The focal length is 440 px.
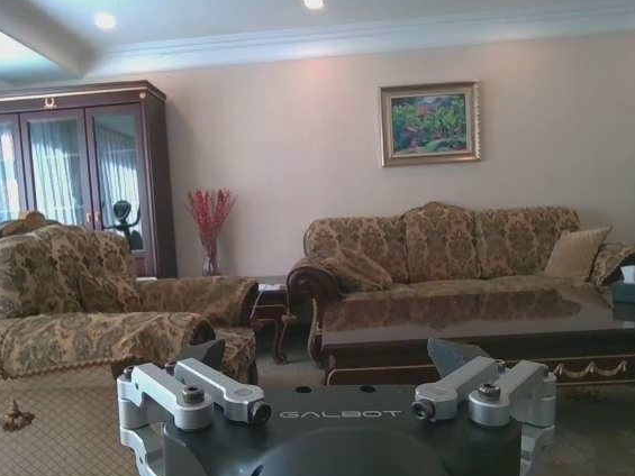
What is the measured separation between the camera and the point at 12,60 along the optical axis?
3272 mm

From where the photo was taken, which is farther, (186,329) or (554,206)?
(554,206)

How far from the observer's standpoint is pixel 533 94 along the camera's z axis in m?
3.617

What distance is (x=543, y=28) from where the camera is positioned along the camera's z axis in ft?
11.815

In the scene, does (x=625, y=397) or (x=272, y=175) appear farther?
(x=272, y=175)

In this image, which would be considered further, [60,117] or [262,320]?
[60,117]

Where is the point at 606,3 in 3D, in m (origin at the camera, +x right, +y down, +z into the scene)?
(2.249, -1.828, 3.541)

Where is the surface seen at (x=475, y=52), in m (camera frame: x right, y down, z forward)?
(1.274, -1.498, 3.620)

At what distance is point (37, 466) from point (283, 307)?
1.648 metres

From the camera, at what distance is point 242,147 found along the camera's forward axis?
12.098ft

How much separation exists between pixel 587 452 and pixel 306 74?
123.21 inches

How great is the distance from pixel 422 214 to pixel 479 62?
134.7 cm

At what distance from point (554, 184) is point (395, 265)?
1507 millimetres

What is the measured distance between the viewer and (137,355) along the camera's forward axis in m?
1.270

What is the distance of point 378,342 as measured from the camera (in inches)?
61.26

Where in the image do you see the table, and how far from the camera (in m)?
(481, 320), 1.766 m

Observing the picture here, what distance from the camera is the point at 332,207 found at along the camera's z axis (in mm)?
3693

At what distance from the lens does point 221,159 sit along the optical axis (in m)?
3.695
